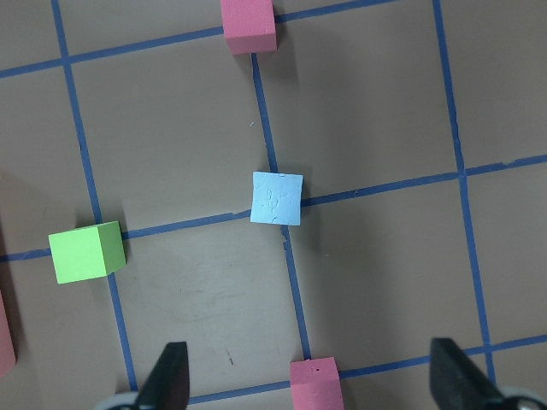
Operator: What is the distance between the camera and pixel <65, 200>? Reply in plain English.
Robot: I'd say 527 millimetres.
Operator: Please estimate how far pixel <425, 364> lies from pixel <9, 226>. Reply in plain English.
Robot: Straight line: 589 millimetres.
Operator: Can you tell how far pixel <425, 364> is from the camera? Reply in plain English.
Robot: The camera is 535 millimetres from pixel <425, 364>.
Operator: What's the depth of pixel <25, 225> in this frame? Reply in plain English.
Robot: 530 millimetres, roughly.
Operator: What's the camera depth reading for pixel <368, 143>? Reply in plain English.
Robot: Roughly 518 millimetres.
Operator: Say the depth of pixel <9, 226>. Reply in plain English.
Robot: Roughly 530 millimetres.
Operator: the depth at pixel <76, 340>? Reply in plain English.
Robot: Looks like 540 millimetres.
